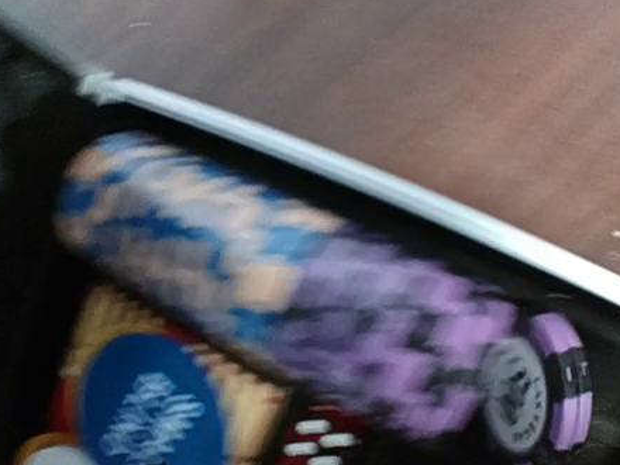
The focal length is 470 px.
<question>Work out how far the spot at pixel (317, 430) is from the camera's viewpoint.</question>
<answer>The spot at pixel (317, 430) sits about 11.0 cm away.</answer>
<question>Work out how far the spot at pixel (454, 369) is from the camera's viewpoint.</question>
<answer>The spot at pixel (454, 369) sits about 8.4 cm away.</answer>
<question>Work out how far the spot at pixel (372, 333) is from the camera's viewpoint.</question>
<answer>The spot at pixel (372, 333) sits about 9.0 cm away.</answer>
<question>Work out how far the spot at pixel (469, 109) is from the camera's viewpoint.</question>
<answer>The spot at pixel (469, 109) sits about 13.5 cm away.</answer>
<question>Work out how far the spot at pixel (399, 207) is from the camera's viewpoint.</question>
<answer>The spot at pixel (399, 207) sits about 10.3 cm away.</answer>
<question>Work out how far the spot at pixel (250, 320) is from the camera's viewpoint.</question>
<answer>The spot at pixel (250, 320) sits about 9.9 cm away.</answer>
